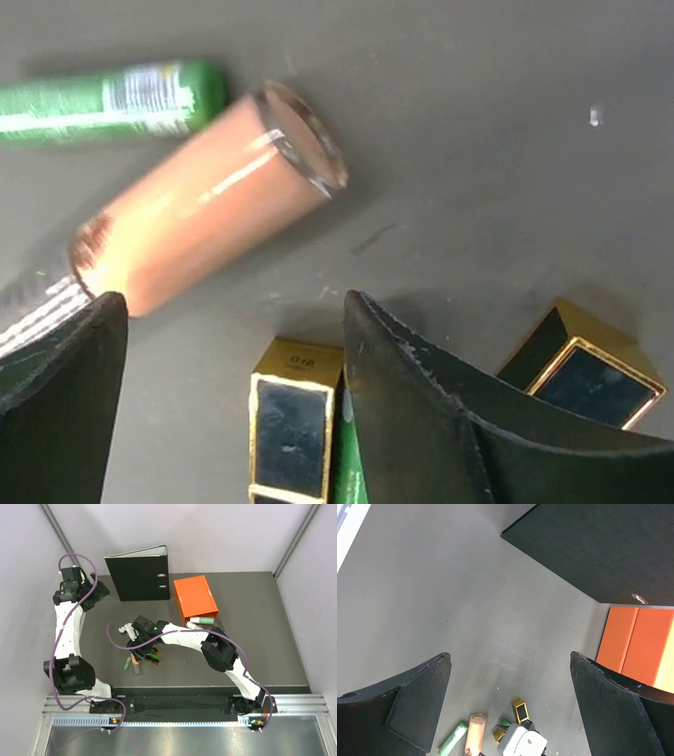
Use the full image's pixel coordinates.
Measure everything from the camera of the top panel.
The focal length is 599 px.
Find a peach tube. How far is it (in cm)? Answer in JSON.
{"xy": [204, 212], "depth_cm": 14.5}
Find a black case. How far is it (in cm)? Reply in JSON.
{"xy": [294, 439], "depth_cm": 16.0}
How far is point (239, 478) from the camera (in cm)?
19.7
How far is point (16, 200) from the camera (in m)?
0.196
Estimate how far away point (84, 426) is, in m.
0.106
